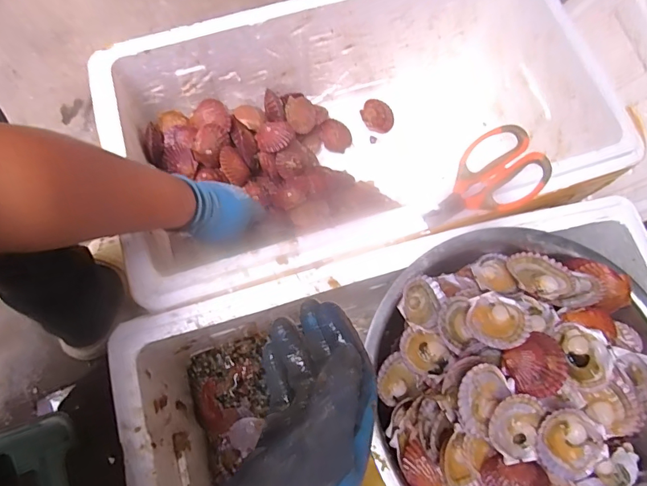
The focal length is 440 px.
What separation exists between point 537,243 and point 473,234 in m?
0.08

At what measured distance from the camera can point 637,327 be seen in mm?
564

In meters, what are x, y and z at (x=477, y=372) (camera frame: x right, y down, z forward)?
(0.161, 0.136, 0.465)

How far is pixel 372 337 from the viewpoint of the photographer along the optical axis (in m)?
0.52

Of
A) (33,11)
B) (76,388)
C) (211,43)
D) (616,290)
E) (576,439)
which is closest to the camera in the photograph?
(576,439)

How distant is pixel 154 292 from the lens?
1.715 feet

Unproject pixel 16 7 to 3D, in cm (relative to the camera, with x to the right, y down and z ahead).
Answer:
(-68.9, -52.8, 99.5)

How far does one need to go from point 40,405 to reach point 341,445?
696 mm

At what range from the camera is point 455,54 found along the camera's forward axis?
2.808 ft

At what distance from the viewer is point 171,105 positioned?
0.74 metres

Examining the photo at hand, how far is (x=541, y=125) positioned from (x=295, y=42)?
16.98 inches

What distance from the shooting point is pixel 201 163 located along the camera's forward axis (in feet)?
2.30

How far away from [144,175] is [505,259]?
44.7cm

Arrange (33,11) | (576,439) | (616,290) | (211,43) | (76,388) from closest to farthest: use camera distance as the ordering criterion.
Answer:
(576,439) → (616,290) → (211,43) → (76,388) → (33,11)

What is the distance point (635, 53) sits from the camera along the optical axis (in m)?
0.71

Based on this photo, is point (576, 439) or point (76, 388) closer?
point (576, 439)

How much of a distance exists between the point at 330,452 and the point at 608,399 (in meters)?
0.40

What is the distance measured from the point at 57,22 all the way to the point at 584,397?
3.943 feet

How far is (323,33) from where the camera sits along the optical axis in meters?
0.71

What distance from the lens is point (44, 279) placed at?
58.1 cm

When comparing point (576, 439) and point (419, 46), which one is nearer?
point (576, 439)

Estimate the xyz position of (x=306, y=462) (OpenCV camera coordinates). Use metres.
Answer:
(-0.009, 0.113, 0.228)

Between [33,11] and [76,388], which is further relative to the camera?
[33,11]
